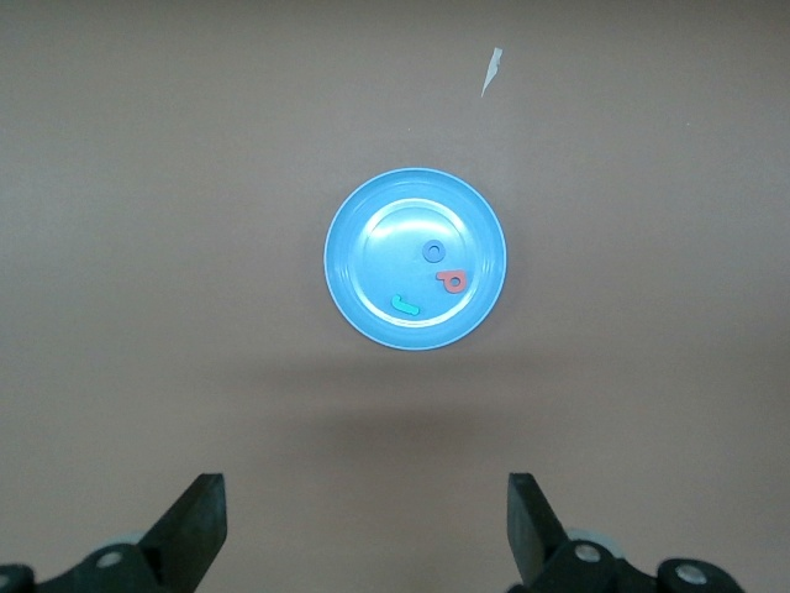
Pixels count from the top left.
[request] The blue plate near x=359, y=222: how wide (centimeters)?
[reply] Just about 20 cm.
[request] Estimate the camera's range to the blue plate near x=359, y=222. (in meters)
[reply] It's 0.53 m away.
